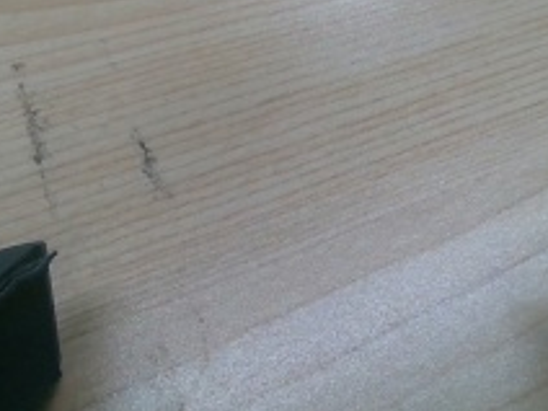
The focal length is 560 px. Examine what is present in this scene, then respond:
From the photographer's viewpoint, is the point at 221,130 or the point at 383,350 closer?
the point at 383,350

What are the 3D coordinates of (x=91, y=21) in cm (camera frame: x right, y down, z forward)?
(-4.4, -4.4, 13.5)

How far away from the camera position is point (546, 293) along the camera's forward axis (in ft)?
0.339

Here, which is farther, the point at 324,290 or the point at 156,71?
the point at 156,71

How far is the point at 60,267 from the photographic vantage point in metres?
0.104

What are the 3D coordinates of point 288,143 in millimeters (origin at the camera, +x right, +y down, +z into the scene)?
(3, -13, 119)

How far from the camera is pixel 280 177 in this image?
115 mm

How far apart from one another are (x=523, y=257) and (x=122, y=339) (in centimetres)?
7.6

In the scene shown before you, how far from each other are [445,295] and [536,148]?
40 mm

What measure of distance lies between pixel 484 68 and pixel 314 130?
43 millimetres

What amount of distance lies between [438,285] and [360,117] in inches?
1.58

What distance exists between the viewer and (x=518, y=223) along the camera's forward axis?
110mm

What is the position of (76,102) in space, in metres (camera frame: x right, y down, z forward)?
(-0.044, -0.023, 0.123)

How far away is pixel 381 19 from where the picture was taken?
0.136 m

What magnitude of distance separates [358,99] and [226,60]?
0.031 metres

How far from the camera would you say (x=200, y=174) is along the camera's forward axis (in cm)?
11.5

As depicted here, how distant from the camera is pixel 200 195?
11.2cm

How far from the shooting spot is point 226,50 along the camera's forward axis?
0.131 meters

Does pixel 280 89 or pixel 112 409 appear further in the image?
pixel 280 89

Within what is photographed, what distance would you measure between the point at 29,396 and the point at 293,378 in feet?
0.138

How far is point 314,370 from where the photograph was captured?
9.6cm
